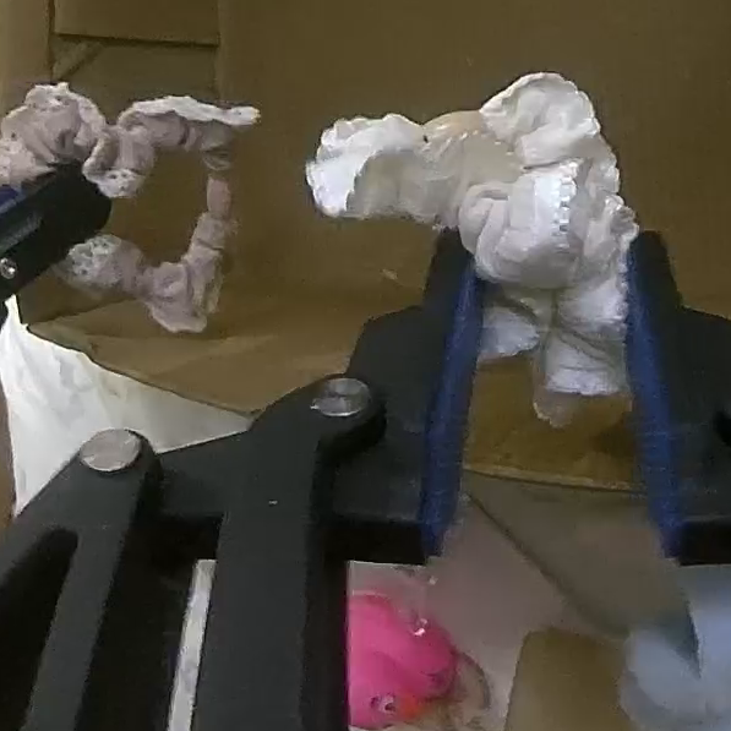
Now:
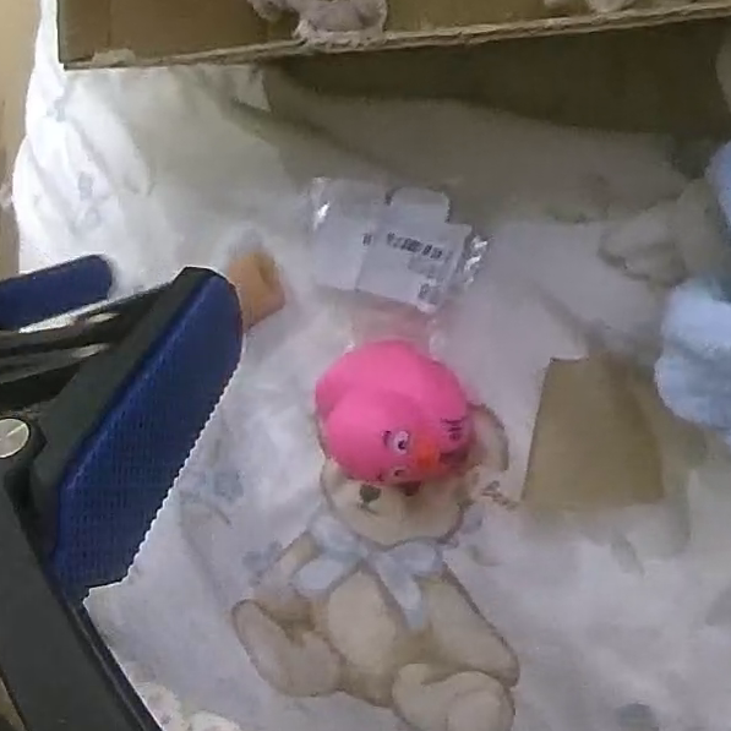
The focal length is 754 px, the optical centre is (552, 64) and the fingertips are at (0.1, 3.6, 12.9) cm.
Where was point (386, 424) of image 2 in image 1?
[373, 689]
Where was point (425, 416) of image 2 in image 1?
[409, 676]
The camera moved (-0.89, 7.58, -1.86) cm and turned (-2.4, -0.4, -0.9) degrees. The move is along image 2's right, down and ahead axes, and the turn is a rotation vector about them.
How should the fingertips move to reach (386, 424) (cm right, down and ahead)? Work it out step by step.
Same point in image 1: (373, 689)
Lens distortion: too large to triangulate
Depth ≈ 18.5 cm
Right of the camera ≈ -4.5 cm
Down from the camera ≈ 9.8 cm
From the fingertips = (right, down, depth) - fingertips = (-4.5, 9.8, 18.5) - (0.1, 3.6, 12.9) = (-4.6, 6.2, 5.6) cm
Is that point where the fingertips would close? no
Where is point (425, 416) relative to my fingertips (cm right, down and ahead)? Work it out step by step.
Same point in image 1: (409, 676)
Lens distortion: too large to triangulate
Depth ≈ 19.4 cm
Right of the camera ≈ -3.6 cm
Down from the camera ≈ 9.9 cm
From the fingertips = (right, down, depth) - fingertips = (-3.6, 9.9, 19.4) - (0.1, 3.6, 12.9) = (-3.7, 6.3, 6.5) cm
Is that point where the fingertips would close? no
